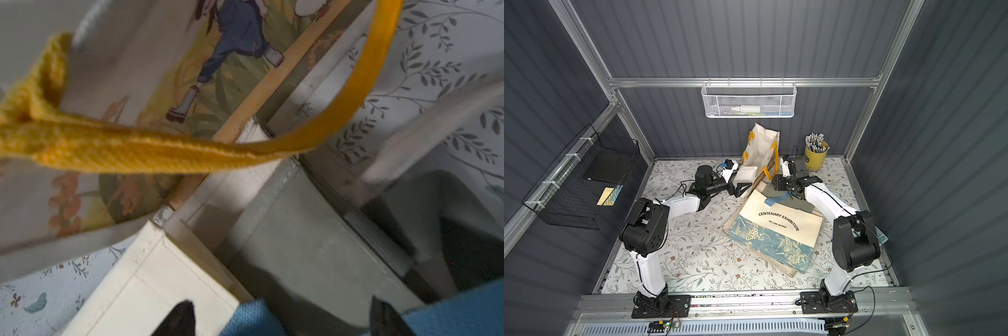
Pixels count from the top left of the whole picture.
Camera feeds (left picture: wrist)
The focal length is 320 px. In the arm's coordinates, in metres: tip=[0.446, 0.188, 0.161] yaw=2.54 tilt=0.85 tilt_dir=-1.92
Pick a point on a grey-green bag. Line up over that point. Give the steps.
Grey-green bag: at (302, 252)
Where the gripper would land: (330, 293)
Error right in the image ≈ -0.016 m
Error up in the image ≈ 0.020 m
Image right, in the arm's axes = (cos(yaw), sin(yaw)) = (cos(2.54), sin(2.54)) = (-0.824, 0.566)
Image up, in the arm's axes = (-sin(yaw), cos(yaw)) = (-0.566, -0.824)
Move = error right · image right + error up · image up = -0.016 · (-0.824, 0.566) + 0.020 · (-0.566, -0.824) = (0.002, -0.026) m
Goal = tip + move = (0.446, 0.188) + (0.002, -0.026) = (0.448, 0.162) m
Distance to move = √(0.002² + (-0.026)²) = 0.026 m
Lined up before moving (within 0.02 m)? 0.026 ≥ 0.02, so no
